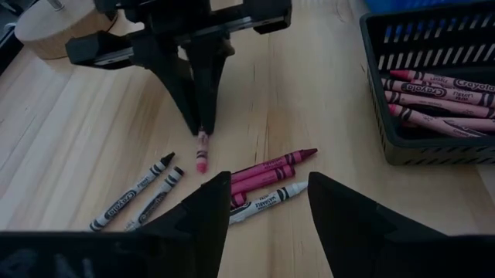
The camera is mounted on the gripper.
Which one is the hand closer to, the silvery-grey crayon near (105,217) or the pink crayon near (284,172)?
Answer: Looks like the pink crayon.
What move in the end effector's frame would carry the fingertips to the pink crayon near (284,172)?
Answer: The gripper should go 0.015 meters right, 0.029 meters down and 0.068 meters forward.
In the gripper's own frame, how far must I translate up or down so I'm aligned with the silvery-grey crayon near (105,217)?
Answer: Go 0.068 meters down.
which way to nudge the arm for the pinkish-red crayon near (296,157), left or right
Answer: Looks like right.
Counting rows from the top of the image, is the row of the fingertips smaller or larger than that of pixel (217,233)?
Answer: The row number is smaller for the fingertips.
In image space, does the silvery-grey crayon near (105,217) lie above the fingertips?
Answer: No.
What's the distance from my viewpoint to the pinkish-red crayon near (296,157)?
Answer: Roughly 0.187 meters.
